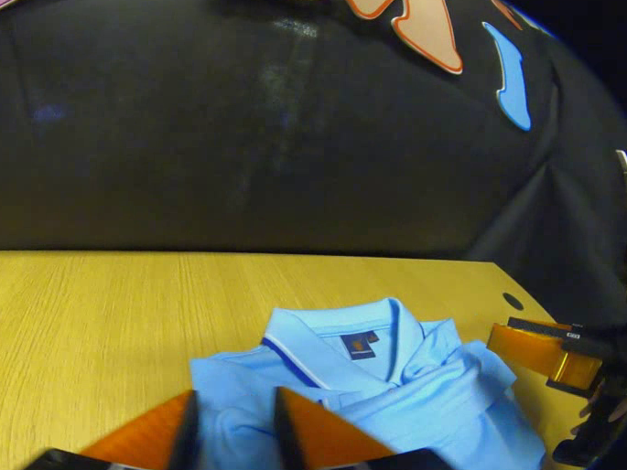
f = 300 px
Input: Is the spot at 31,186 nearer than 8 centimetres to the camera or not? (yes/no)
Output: No.
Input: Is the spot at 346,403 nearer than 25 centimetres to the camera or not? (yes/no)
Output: Yes.
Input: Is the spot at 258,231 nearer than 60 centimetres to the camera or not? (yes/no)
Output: Yes.
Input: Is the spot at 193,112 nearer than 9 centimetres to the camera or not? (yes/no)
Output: No.
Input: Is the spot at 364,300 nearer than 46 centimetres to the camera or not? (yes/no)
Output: Yes.
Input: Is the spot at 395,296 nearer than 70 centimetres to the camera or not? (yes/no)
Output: Yes.
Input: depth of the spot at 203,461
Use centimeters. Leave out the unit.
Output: 8.9
